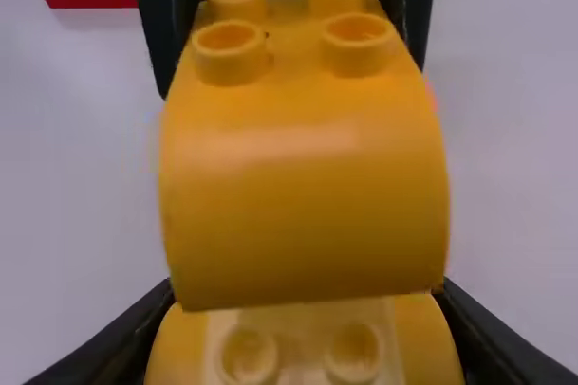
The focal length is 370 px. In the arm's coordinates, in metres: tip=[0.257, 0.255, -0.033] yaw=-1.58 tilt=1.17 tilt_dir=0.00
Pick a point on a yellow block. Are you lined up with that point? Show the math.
Yellow block: pixel (305, 176)
Where the gripper would land if lowered vertically: (307, 298)
Offset right in the image ≈ 0.001 m
Offset up in the image ≈ -0.008 m, after correcting for the viewing angle (in raw pixels, the point is above the landing spot)
Image right, in the arm's axes = (cos(yaw), sin(yaw)) = (cos(-1.58), sin(-1.58)) = (-0.009, -1.000)
Image up, in the arm's axes = (-sin(yaw), cos(yaw)) = (1.000, -0.009)
Move = offset right · image right + offset up · image up = 0.001 · (-0.009, -1.000) + (-0.008) · (1.000, -0.009) = (-0.008, -0.001) m
New position = tip + move = (0.257, 0.255) + (-0.008, -0.001) = (0.249, 0.254) m
Length of the move = √((-0.008)² + (-0.001)²) = 0.008 m
Lined up (within 0.02 m)? 0.008 < 0.02, so yes
